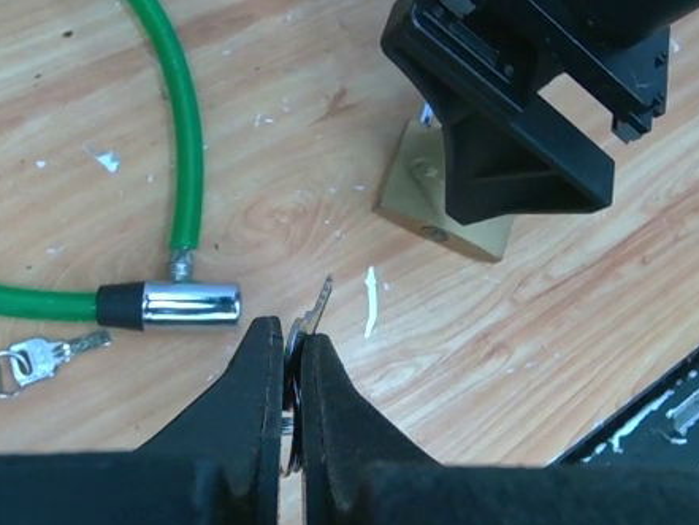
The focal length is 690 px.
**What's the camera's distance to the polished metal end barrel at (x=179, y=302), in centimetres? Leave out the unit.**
27.1

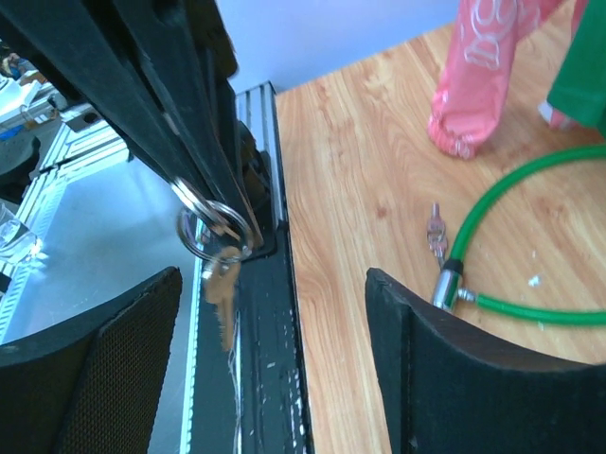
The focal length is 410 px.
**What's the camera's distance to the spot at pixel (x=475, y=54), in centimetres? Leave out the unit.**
37.6

